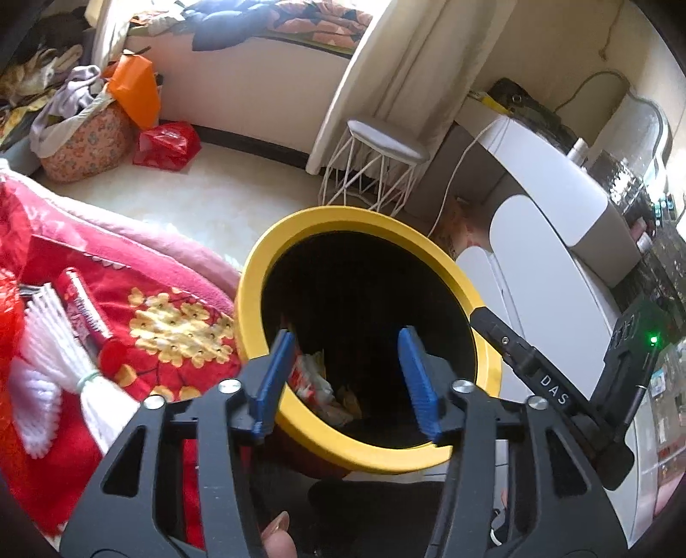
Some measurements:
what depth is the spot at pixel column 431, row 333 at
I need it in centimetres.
Around 32.3 centimetres.
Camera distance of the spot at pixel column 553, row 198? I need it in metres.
About 0.425 metres.
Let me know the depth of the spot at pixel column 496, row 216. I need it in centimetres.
Somewhere near 62.1 centimetres.
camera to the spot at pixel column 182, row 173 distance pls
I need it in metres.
Depth: 1.010 metres.
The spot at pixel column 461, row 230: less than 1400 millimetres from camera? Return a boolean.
True
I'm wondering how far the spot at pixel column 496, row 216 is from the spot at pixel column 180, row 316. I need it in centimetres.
72.6 centimetres
